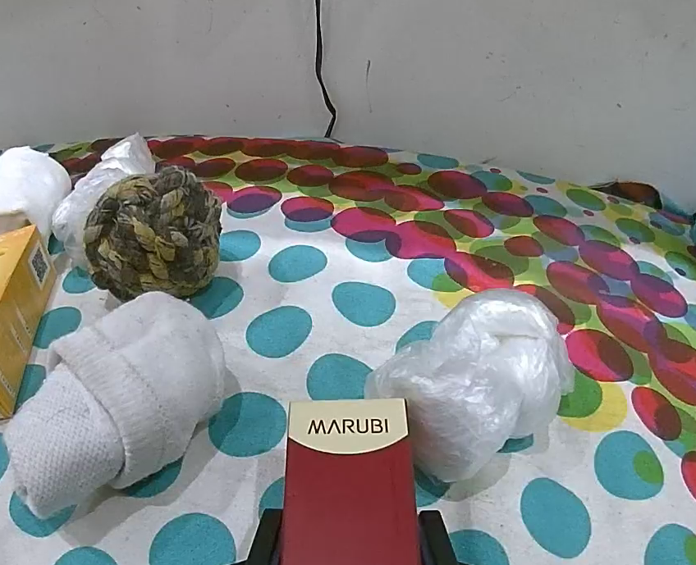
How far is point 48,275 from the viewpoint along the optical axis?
0.667 ft

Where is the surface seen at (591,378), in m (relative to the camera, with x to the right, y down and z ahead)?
(0.087, 0.031, 0.163)

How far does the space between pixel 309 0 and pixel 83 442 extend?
0.869 feet

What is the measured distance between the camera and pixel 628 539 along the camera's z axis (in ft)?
0.374

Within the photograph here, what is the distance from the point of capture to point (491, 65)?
267 mm

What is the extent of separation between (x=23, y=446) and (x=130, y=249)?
79 millimetres

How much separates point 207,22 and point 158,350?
249mm

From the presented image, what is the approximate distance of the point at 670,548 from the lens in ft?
0.363

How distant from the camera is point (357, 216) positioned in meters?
0.241

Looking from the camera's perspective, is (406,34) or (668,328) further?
(406,34)

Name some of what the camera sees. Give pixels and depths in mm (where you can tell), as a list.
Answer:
- polka-dot tablecloth [547, 523]: 120 mm
- rolled white knitted sock [122, 399]: 117 mm
- crumpled clear plastic bag [474, 388]

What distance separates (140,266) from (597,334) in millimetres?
172

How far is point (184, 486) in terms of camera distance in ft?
0.424

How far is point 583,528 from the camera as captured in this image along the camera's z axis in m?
0.118

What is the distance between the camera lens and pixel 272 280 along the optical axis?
20.3 centimetres

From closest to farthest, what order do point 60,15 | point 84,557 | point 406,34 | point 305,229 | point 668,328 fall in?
point 84,557
point 668,328
point 305,229
point 406,34
point 60,15

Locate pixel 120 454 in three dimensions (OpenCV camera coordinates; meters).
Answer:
(-0.059, 0.041, 0.114)

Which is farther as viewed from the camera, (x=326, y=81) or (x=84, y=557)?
(x=326, y=81)
